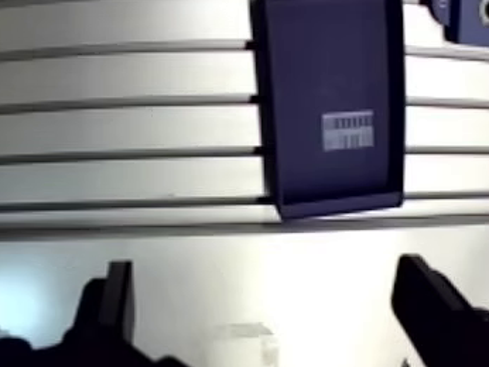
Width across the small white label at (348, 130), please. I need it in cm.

3.5

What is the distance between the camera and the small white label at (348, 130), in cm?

49.0

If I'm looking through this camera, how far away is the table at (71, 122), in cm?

49.1

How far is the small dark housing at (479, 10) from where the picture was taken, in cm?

42.4

